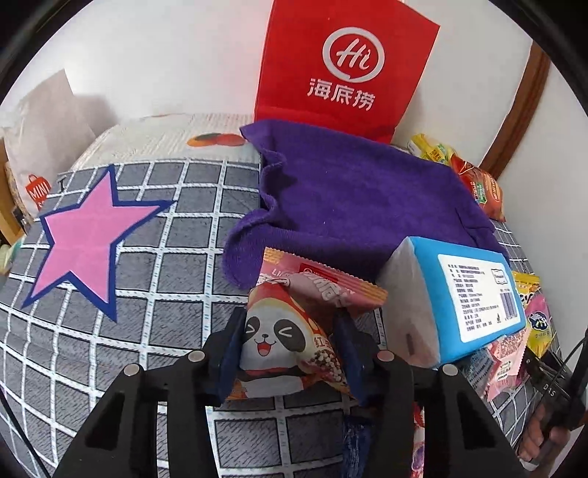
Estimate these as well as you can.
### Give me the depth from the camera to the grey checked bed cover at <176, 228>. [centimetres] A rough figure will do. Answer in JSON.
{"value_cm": 17}

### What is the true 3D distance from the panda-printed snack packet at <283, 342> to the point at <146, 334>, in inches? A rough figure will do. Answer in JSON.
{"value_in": 4}

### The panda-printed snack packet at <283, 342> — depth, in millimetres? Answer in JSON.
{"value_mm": 90}

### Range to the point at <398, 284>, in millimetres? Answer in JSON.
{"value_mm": 143}

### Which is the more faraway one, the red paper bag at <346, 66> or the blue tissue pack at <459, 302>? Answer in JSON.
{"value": "red paper bag"}

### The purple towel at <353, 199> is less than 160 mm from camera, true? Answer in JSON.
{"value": false}

